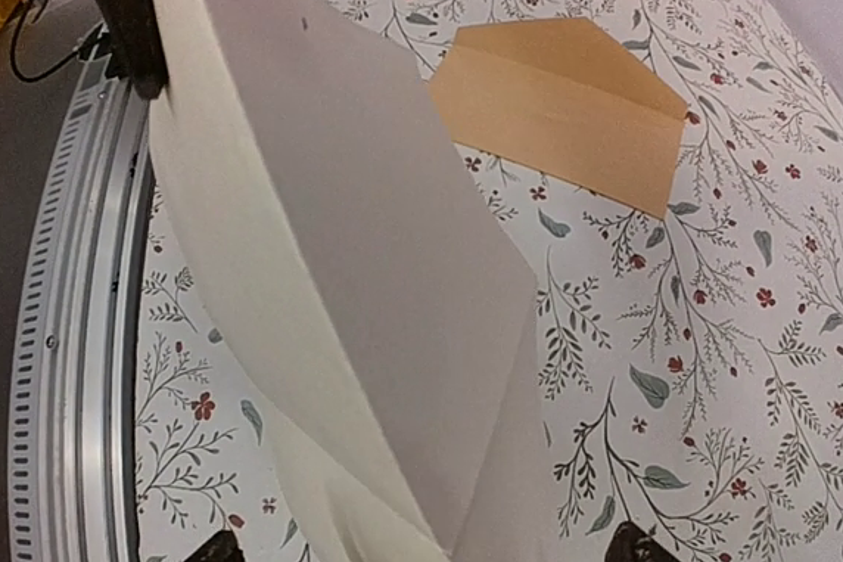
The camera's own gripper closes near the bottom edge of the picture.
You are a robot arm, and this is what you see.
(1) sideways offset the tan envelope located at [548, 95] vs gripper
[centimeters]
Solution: right: 11.1 cm
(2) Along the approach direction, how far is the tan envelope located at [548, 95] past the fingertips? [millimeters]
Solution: 366 mm
